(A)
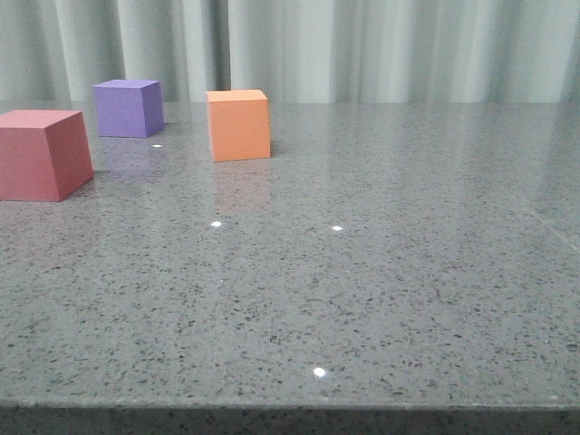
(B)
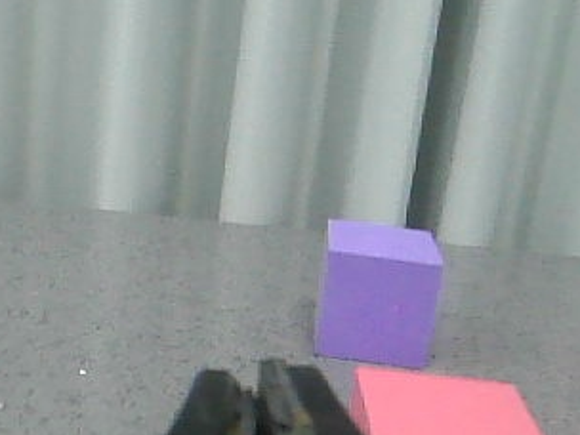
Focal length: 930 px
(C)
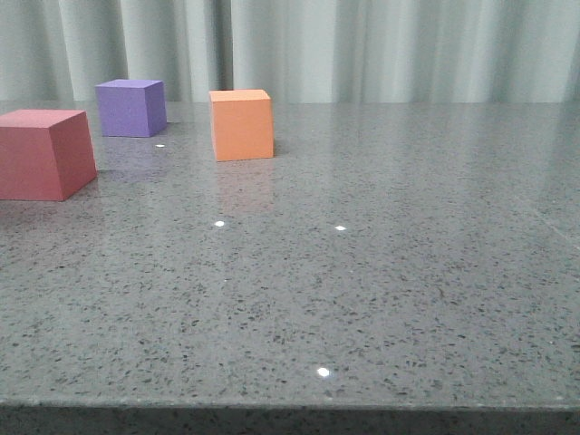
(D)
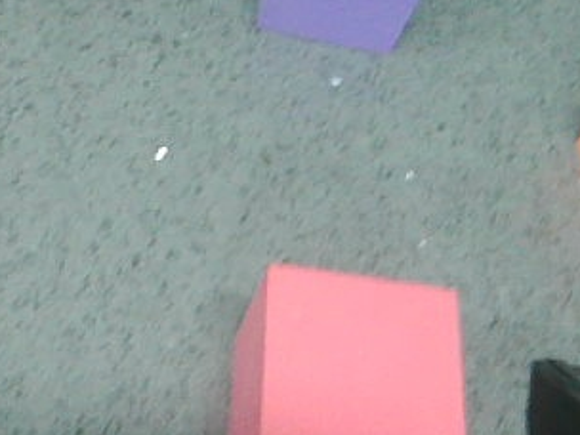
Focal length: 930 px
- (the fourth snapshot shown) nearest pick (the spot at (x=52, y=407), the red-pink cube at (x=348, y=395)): The red-pink cube at (x=348, y=395)
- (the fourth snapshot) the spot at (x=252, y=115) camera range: 37.9 cm
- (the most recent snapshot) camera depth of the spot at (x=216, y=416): 31.6 cm
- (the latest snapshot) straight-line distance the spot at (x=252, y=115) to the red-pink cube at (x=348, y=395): 15.0 cm
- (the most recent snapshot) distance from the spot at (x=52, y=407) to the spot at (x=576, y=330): 19.8 cm
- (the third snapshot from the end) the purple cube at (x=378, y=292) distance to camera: 49.5 cm
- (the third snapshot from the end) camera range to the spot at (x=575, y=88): 75.2 cm
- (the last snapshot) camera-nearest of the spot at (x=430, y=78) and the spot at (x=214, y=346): The spot at (x=214, y=346)
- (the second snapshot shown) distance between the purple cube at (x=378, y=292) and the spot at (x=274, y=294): 10.9 cm
